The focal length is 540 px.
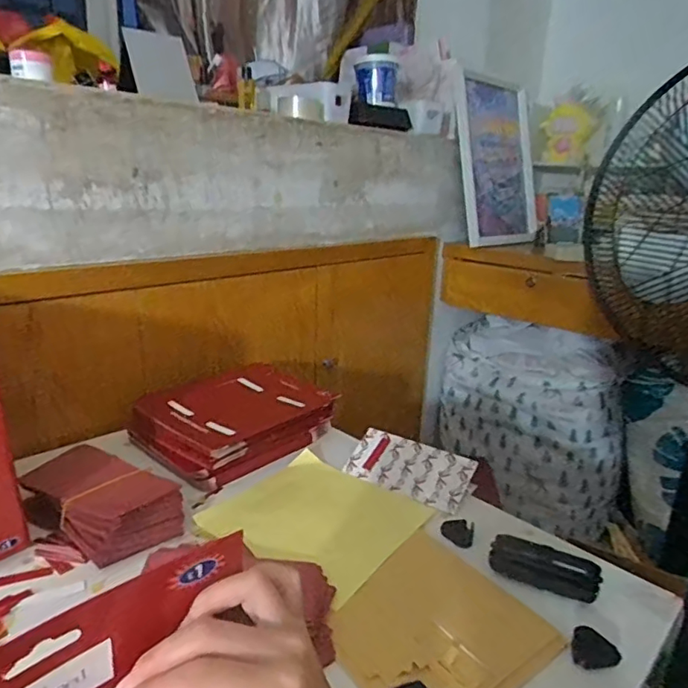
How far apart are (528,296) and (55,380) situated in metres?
1.098

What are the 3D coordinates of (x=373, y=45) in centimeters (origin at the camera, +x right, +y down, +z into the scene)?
(9.8, -99.2, 180.9)

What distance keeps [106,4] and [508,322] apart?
128.5 centimetres

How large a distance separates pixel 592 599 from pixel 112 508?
0.524 m

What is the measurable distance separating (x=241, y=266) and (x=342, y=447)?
14.93 inches

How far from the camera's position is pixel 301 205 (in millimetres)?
1097

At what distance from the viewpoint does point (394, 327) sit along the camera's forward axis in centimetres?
151.3

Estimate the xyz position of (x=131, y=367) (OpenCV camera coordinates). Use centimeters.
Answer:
(-35.1, 3.9, 89.9)

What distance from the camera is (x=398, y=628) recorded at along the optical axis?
20.34 inches

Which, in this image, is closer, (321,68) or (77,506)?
(77,506)

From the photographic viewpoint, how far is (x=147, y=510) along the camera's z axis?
606 millimetres

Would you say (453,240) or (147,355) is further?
(453,240)

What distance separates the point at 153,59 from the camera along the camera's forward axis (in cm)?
97.2

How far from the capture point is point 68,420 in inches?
32.63

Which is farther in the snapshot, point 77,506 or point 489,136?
point 489,136

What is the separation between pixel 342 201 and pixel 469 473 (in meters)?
0.695

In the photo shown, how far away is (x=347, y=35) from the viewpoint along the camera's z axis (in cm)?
170.7

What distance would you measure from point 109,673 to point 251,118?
90.9 cm

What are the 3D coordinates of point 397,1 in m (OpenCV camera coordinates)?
(0.165, -1.048, 1.662)

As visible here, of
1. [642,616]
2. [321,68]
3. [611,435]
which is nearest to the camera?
[642,616]

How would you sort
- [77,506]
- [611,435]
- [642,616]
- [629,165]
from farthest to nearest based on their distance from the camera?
1. [611,435]
2. [629,165]
3. [77,506]
4. [642,616]

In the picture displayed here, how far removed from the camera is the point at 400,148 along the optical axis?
1.280 meters

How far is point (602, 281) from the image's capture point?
88.6 cm
